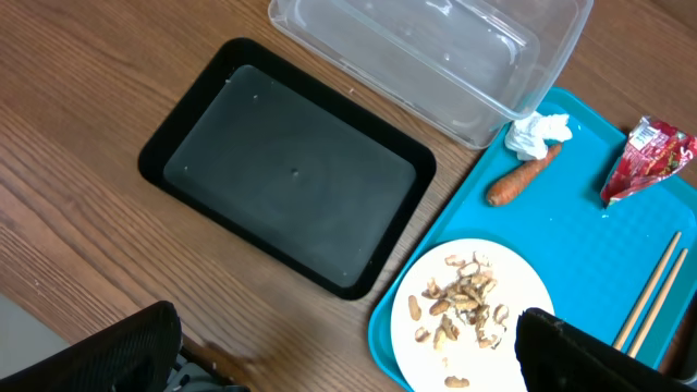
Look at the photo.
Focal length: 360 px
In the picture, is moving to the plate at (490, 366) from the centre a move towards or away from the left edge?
away from
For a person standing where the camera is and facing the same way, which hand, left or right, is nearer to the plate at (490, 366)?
right
